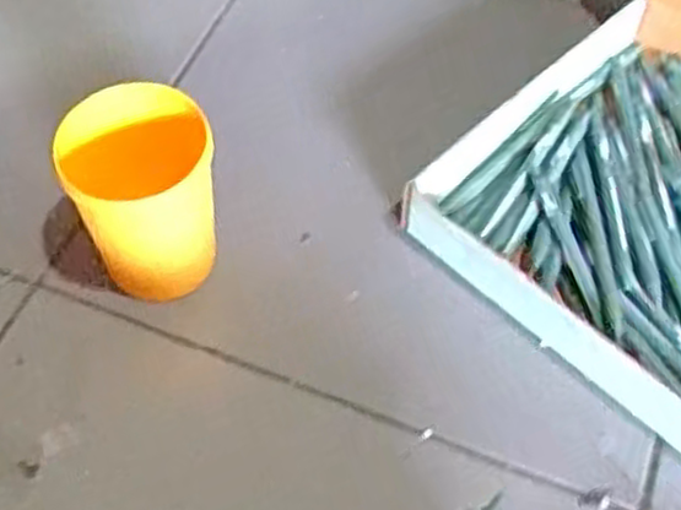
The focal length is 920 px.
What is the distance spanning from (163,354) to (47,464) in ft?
0.32

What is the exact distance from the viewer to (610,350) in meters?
0.54

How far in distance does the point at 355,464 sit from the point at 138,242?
186 millimetres

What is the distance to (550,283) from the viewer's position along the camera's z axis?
0.59m

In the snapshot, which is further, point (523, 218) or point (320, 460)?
point (523, 218)

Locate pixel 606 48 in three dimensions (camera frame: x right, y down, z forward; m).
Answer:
(0.191, -0.148, 0.668)

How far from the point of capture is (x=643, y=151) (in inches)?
24.57

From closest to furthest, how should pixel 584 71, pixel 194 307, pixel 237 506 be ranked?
pixel 237 506 → pixel 194 307 → pixel 584 71

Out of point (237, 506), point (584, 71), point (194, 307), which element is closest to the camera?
point (237, 506)

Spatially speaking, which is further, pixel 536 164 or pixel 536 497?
pixel 536 164

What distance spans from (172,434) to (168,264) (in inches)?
4.13

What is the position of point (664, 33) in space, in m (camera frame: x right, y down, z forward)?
(0.234, -0.160, 0.676)

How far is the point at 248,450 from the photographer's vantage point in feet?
1.81

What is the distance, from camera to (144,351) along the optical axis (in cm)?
58.1

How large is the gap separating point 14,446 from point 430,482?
24.9cm

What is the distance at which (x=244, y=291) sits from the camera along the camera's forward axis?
0.61 metres

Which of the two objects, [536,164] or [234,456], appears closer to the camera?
[234,456]

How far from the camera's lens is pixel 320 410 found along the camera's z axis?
1.852 ft

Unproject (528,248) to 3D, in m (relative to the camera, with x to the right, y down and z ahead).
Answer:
(0.121, -0.004, 0.597)

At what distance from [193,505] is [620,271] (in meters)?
0.30

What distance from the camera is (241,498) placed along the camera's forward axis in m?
0.54

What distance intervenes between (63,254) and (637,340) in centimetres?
36.9

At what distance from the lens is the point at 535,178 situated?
0.61m
